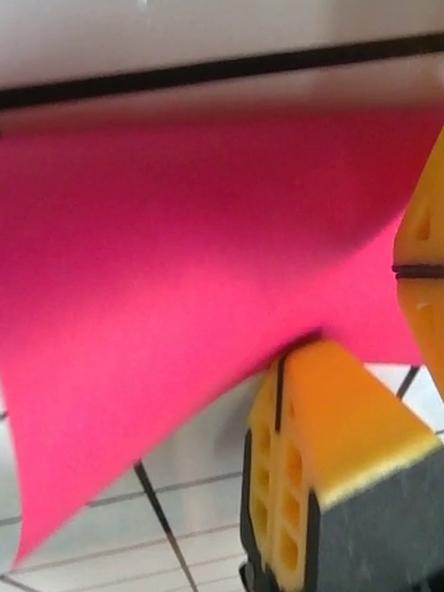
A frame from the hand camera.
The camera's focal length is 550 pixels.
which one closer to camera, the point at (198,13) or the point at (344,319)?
the point at (198,13)
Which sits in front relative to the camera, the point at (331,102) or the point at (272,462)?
the point at (331,102)
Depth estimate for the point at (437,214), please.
around 7.4 cm
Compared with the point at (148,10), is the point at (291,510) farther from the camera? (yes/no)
yes
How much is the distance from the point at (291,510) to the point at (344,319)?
around 5.2 cm
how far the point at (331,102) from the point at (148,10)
around 3.4 cm
